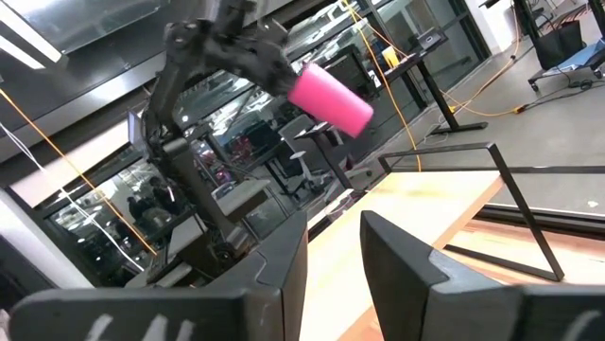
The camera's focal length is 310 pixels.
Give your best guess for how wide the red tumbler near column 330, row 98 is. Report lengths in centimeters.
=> 7.3 cm
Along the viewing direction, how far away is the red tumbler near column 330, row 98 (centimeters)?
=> 51.8 cm
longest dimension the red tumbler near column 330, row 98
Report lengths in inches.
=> 5.5 in
